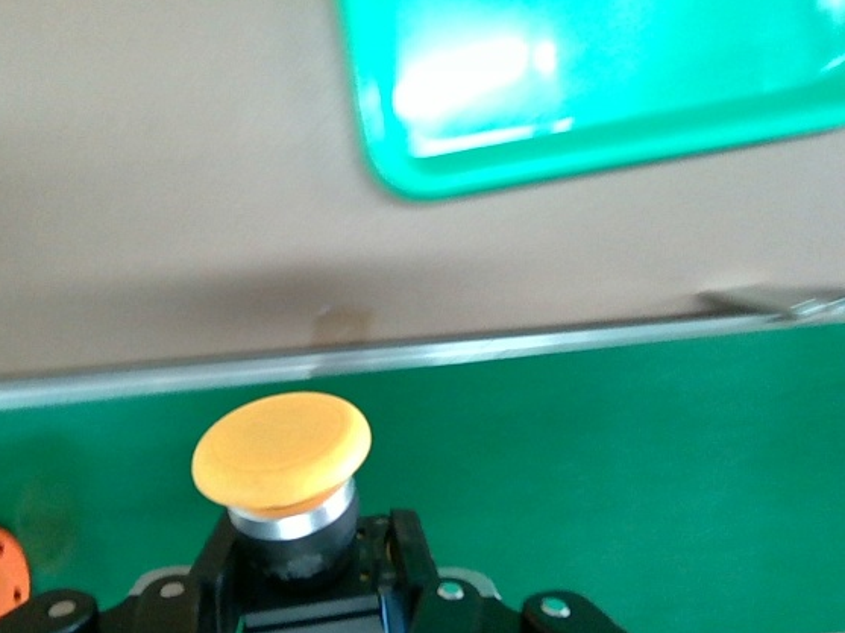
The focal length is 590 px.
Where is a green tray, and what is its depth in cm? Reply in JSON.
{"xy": [499, 75], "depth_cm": 27.6}
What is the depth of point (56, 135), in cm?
28.2
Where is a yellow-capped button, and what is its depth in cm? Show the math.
Position in the image: (287, 450)
Endpoints: (193, 465), (371, 443)
Size in the image = sqrt((371 - 193)^2 + (465 - 443)^2) = 179 px
Physical size: about 4.0 cm
Distance = focal length * physical size / size in the image = 590 * 4.0 / 179 = 13.2 cm
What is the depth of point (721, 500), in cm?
25.4
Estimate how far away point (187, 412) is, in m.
0.245
